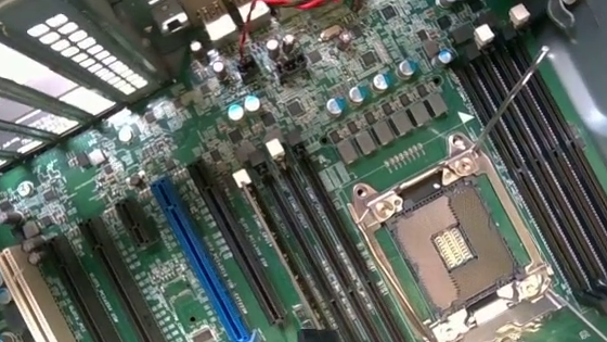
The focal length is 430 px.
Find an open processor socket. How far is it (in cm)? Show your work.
Pixel: (455, 245)
Opposite edges: (415, 177), (501, 338)
Size in pixels = √((501 − 415)² + (338 − 177)²) = 183 px
Real size ≈ 9.0 cm
Distance = focal length × real size / size in pixels = 430 × 9.0 / 183 = 21.1 cm
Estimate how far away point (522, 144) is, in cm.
21.5
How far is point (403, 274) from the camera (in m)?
0.22
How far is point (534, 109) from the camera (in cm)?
21.6
